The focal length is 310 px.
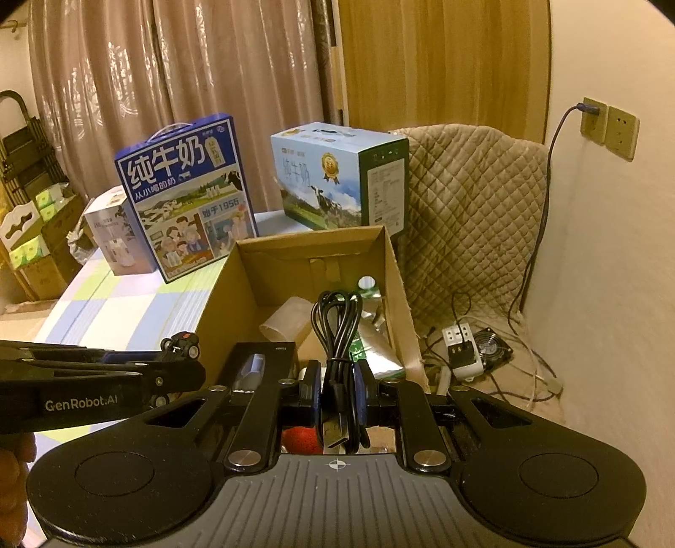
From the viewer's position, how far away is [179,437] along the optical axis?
0.059m

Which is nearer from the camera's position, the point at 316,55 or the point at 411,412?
the point at 411,412

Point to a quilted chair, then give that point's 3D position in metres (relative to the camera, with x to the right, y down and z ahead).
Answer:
(473, 211), at (0.325, -0.192, 0.684)

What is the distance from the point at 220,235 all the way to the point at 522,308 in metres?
0.845

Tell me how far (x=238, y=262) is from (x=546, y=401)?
74.4 centimetres

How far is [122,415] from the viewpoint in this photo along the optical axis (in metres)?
0.102

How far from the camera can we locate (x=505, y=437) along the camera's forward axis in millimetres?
59

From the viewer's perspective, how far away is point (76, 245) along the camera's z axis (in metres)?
1.016

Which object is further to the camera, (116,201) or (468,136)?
(468,136)

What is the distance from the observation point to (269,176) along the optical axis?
59.40 inches

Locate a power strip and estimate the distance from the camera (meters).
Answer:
(472, 371), 0.669 meters

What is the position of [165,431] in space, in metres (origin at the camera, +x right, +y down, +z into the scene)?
(-0.039, 0.032, 0.060)

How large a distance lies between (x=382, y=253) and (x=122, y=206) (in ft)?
1.653

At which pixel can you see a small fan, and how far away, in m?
(490, 350), 0.723 m

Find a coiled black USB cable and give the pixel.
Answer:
(338, 329)

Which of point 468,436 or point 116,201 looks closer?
point 468,436

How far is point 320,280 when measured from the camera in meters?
0.464

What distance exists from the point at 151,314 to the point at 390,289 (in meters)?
0.434

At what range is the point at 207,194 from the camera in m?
0.536

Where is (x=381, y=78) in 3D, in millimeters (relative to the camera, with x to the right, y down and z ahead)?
(96, -449, 549)

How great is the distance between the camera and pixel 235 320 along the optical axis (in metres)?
0.399
